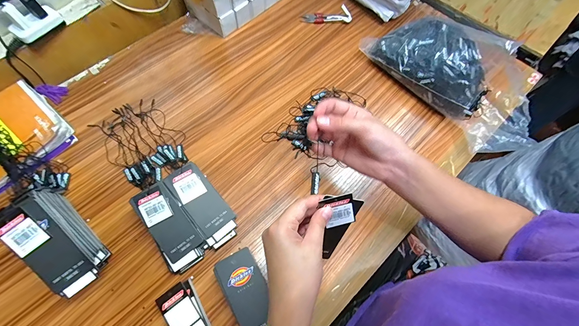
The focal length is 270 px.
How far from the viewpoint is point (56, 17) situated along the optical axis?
0.454 m

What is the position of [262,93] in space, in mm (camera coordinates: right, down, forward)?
(-49, -130, 500)

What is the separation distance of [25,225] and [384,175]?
16.75 inches

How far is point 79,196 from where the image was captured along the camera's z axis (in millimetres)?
418

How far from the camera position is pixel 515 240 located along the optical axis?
1.036ft

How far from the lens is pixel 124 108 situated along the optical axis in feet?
1.585

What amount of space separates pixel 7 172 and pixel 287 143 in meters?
0.431

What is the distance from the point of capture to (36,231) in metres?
0.324

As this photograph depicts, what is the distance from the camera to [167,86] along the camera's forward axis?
0.507 m

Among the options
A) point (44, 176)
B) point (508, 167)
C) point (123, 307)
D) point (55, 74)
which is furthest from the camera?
point (508, 167)

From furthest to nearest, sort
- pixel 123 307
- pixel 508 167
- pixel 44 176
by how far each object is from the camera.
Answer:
pixel 508 167, pixel 44 176, pixel 123 307

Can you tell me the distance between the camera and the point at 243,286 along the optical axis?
348mm

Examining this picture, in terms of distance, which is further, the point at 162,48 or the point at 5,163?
the point at 162,48

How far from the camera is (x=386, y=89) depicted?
51.6 centimetres

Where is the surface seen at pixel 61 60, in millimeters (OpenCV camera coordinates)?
(-425, -191, 505)

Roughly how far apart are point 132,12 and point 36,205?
0.396 metres

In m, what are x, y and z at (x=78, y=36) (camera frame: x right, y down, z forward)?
(-0.385, -0.232, 0.495)

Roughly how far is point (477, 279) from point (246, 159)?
13.22 inches

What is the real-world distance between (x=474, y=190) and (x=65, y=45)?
69.7 cm

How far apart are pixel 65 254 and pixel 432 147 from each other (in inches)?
21.87

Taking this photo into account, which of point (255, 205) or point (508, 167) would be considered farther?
point (508, 167)

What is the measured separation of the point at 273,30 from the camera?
0.576 metres
